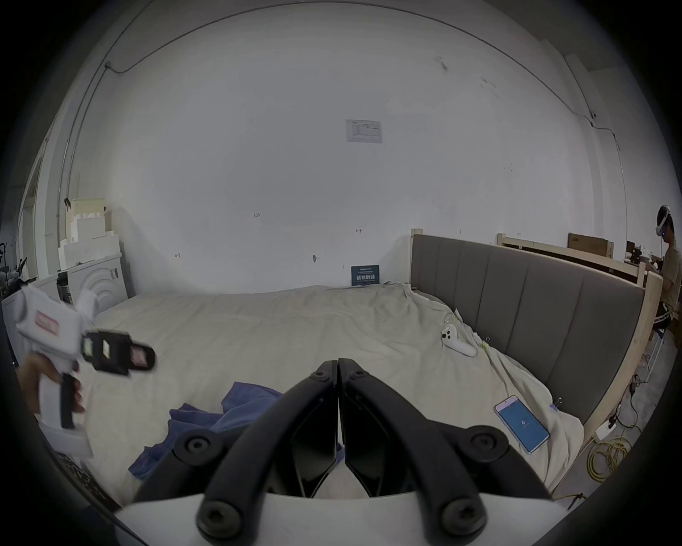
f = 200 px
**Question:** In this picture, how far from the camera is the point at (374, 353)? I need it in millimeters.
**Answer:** Around 540mm.

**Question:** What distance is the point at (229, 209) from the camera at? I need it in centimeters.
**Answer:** Around 107.6cm.

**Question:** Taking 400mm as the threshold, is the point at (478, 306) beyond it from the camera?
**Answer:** Yes.

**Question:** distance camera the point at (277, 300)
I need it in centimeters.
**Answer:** Around 99.2cm.

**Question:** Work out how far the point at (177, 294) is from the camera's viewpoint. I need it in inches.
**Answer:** Around 42.0in.

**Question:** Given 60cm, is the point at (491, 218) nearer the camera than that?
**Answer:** No.

